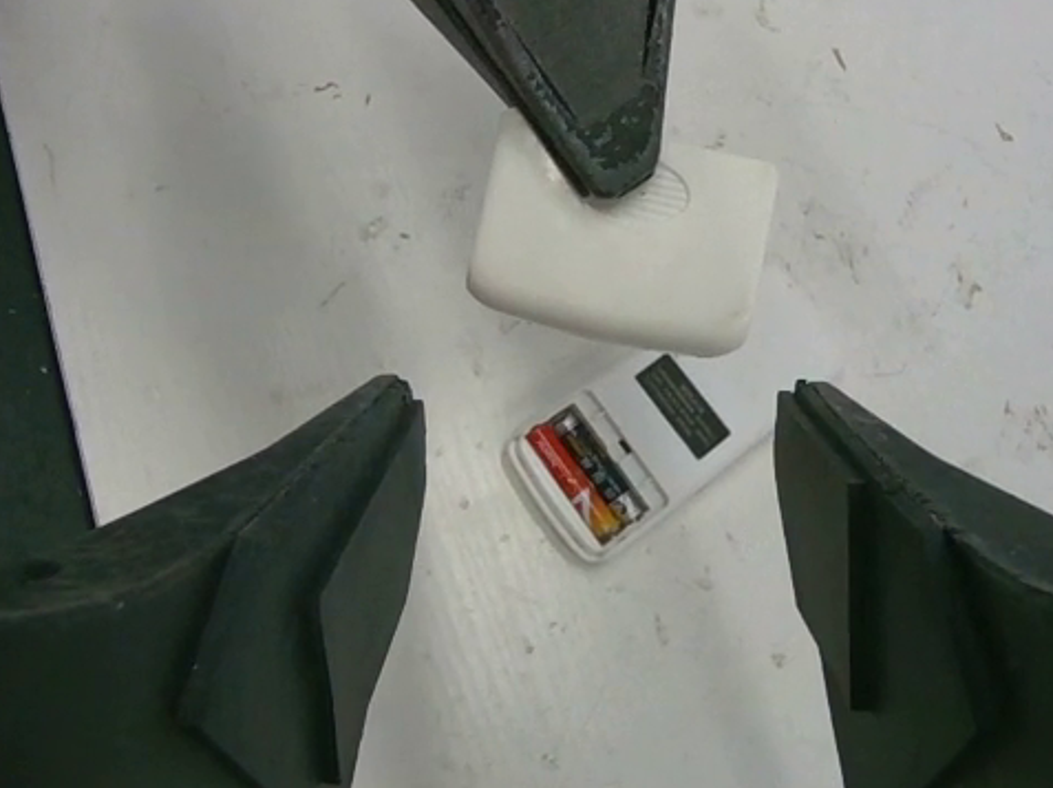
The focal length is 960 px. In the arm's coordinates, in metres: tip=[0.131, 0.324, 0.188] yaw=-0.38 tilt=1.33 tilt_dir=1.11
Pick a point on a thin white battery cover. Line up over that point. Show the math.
Thin white battery cover: at (628, 254)
Where the gripper would land: (439, 574)
Offset right in the picture ~ 0.005 m
Offset up in the picture ~ 0.025 m
Picture right, in the arm's axes = (cos(yaw), sin(yaw)) = (cos(-0.38), sin(-0.38)) = (0.929, -0.371)
Picture up, in the arm's axes = (-sin(yaw), cos(yaw)) = (0.371, 0.929)
Move = offset right * picture right + offset up * picture up = 0.005 * (0.929, -0.371) + 0.025 * (0.371, 0.929) = (0.014, 0.021) m
New position = tip + move = (0.131, 0.324) + (0.014, 0.021) = (0.145, 0.345) m
Distance to move = sqrt(0.014**2 + 0.021**2) = 0.025 m
Already lined up (within 0.02 m)? 0.025 >= 0.02, so no
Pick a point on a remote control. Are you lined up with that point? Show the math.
Remote control: at (661, 440)
Where the gripper would land: (439, 574)
Offset right in the picture ~ 0.071 m
Offset up in the picture ~ 0.046 m
Picture right, in the arm's axes = (cos(yaw), sin(yaw)) = (cos(-0.38), sin(-0.38)) = (0.929, -0.371)
Picture up, in the arm's axes = (-sin(yaw), cos(yaw)) = (0.371, 0.929)
Move = offset right * picture right + offset up * picture up = 0.071 * (0.929, -0.371) + 0.046 * (0.371, 0.929) = (0.083, 0.016) m
New position = tip + move = (0.131, 0.324) + (0.083, 0.016) = (0.214, 0.340) m
Distance to move = sqrt(0.083**2 + 0.016**2) = 0.085 m
Lined up (within 0.02 m)? 0.085 >= 0.02, so no
